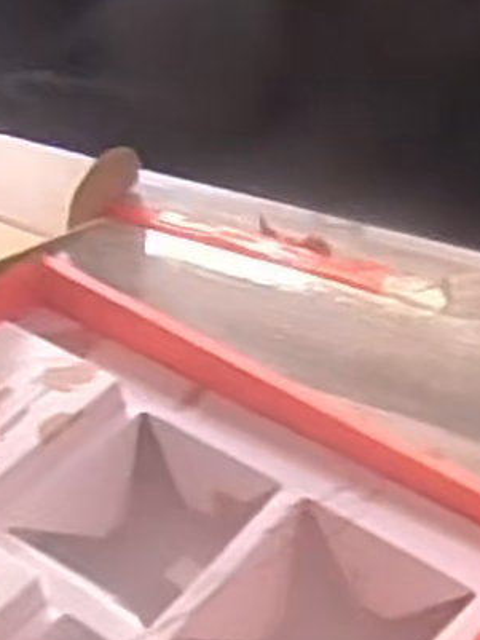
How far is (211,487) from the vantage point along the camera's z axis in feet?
1.878

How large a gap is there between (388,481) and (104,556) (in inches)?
5.39

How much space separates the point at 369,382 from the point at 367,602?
0.521ft

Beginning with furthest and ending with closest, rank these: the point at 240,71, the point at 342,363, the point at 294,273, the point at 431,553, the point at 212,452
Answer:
the point at 240,71
the point at 294,273
the point at 342,363
the point at 212,452
the point at 431,553

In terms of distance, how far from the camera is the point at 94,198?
79.4 centimetres

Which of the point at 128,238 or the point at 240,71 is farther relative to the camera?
the point at 240,71

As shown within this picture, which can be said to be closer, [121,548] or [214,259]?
[121,548]

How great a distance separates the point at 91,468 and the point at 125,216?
26.9cm

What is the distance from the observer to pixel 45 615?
50.3 centimetres

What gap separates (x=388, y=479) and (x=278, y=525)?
5.4 cm

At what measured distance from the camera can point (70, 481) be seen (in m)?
0.573

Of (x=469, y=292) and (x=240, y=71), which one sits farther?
(x=240, y=71)

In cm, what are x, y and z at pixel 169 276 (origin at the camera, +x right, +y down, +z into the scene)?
(-4.4, -2.8, 76.2)

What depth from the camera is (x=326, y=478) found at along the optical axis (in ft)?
1.776

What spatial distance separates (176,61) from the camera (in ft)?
5.816

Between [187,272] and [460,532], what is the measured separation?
303mm

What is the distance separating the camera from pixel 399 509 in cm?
52.8

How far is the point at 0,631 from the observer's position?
19.41 inches

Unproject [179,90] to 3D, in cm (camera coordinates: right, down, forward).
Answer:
(-9.1, -34.5, 178.6)

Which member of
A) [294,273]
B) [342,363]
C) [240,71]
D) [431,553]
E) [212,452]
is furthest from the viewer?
[240,71]

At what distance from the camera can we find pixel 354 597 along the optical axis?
52.5 cm

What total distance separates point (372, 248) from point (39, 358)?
250 millimetres

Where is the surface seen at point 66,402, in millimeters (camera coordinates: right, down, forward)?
(-82, 39, 581)
